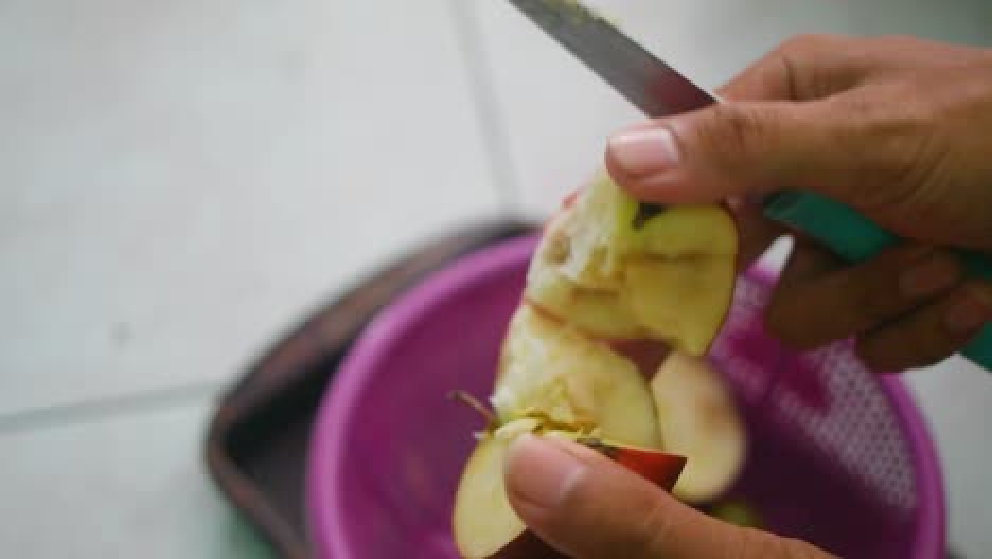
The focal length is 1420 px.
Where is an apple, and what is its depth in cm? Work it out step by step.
Position in the image: (636, 267)
Endpoints: (535, 255), (734, 282)
Apparent size = √((734 - 535)² + (282 - 255)²) = 201 px
Real size ≈ 5.5 cm
Depth = focal length × real size / apparent size = 1420 × 5.5 / 201 = 38.9 cm
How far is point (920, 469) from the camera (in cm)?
44.4
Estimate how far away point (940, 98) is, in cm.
38.3
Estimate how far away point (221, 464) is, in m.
0.529
